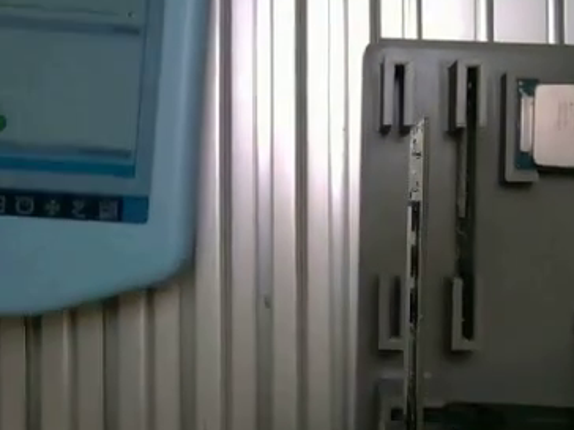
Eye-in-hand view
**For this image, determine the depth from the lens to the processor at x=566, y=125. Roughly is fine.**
around 30cm

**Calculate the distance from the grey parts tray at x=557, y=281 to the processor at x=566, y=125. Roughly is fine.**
around 8cm

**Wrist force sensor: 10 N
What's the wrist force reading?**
10 N

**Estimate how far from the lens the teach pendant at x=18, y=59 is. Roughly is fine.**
around 31cm

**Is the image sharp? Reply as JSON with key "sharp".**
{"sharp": false}

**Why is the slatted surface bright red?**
The slatted surface isn't red; it's a silvery grey.

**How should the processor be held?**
Gently, by its edges

